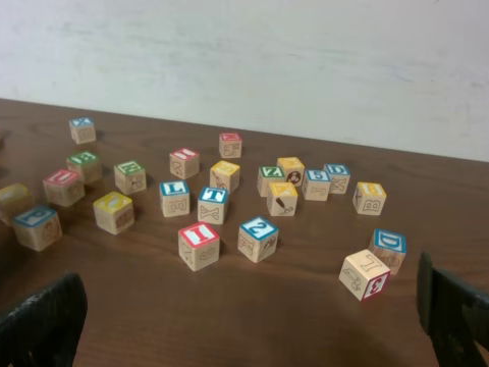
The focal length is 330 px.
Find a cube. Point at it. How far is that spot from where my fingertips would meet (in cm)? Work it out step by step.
Where the fingertips would meet: pixel (247, 303), depth ≈ 9.5 cm
Cube: pixel (366, 271), depth ≈ 29.7 cm
Ahead = object depth - fingertip depth = 29.7 - 9.5 = 20.2 cm
Right of the fingertips ≈ 10.6 cm
Down from the fingertips ≈ 4.6 cm
Straight-line distance = √(ahead² + right² + down²) = √(20.2² + 10.6² + 4.6²) = 23.3 cm
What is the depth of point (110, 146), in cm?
52.5
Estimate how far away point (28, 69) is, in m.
0.623
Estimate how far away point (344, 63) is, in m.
0.546
